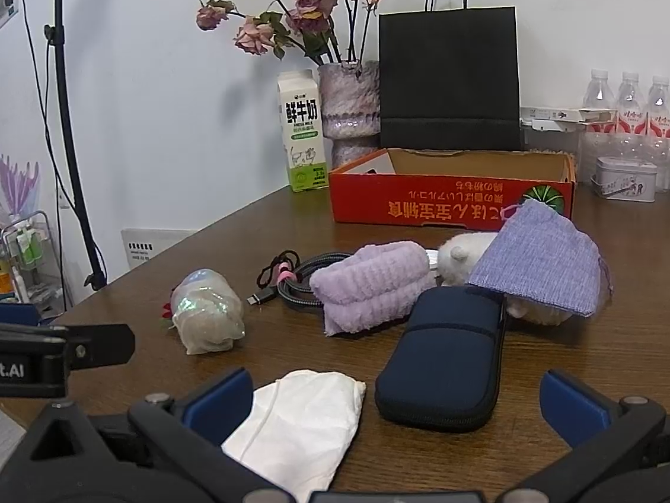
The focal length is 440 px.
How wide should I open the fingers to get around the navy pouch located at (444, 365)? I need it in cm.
6.9cm
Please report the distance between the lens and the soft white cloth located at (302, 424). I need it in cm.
23.6cm
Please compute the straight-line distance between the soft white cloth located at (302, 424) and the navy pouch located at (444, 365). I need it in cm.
9.1cm
